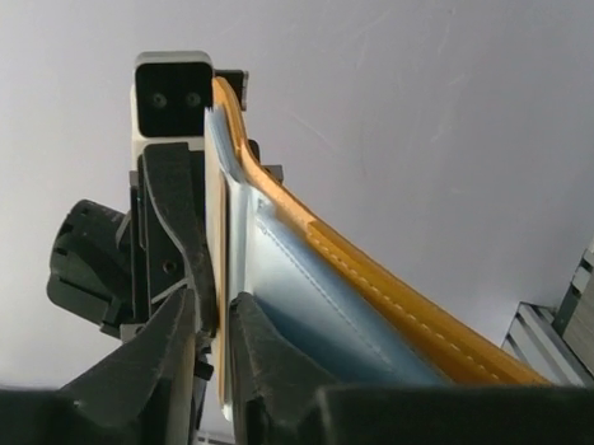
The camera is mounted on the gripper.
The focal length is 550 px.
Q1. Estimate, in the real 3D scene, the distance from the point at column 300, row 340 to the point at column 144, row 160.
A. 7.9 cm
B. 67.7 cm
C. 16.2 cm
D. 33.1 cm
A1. C.

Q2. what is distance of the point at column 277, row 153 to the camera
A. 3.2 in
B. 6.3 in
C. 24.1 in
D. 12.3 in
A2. C.

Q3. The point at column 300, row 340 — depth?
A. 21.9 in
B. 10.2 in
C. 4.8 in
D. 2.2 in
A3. C.

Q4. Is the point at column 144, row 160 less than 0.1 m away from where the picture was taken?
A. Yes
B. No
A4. B.

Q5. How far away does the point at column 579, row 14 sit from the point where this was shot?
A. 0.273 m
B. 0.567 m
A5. B.

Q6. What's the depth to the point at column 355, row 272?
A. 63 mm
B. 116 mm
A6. B.

